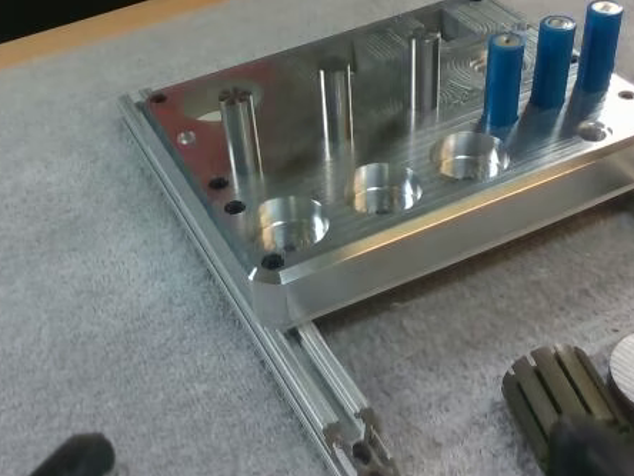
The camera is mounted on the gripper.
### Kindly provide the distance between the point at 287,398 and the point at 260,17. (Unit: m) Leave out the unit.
0.380

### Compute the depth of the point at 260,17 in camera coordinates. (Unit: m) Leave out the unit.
0.679

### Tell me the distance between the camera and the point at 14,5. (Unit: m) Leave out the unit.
0.968

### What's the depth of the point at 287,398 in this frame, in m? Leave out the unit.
0.389

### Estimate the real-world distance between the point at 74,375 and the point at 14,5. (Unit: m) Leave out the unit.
0.680

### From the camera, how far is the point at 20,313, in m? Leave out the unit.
0.448

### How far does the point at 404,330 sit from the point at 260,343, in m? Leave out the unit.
0.070

